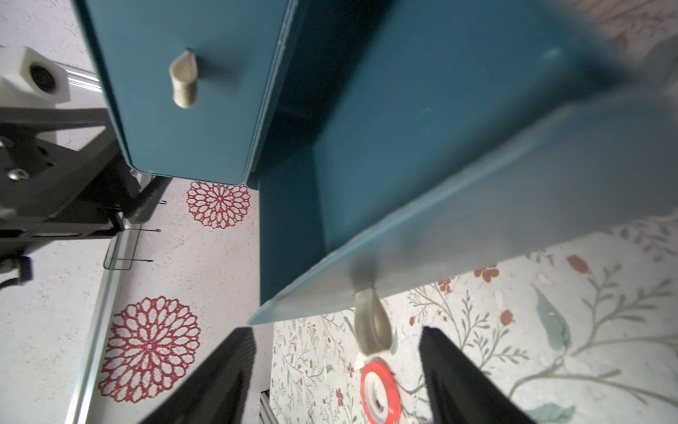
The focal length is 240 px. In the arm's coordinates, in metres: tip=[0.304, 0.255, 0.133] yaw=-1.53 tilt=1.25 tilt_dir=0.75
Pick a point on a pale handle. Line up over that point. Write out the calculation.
Pale handle: pixel (373, 325)
Spot straight below the gripper: (512, 328)
Offset right in the image ≈ 0.011 m (measured parallel to the ground, though from here the point appears left of the landing spot)
Offset up in the image ≈ 0.007 m
Image right, in the arm's axes = (cos(yaw), sin(yaw)) = (cos(-1.53), sin(-1.53)) = (0.041, -0.999)
Image up, in the arm's axes = (-sin(yaw), cos(yaw)) = (0.999, 0.041)
Move = offset right × image right + offset up × image up = 0.011 × (0.041, -0.999) + 0.007 × (0.999, 0.041) = (0.007, -0.011) m
Target = tip + move = (0.304, 0.255) + (0.007, -0.011) = (0.311, 0.244) m
Length of the move = √(0.007² + (-0.011)²) = 0.013 m
Lined up already (within 0.02 m)? 0.013 < 0.02, so yes
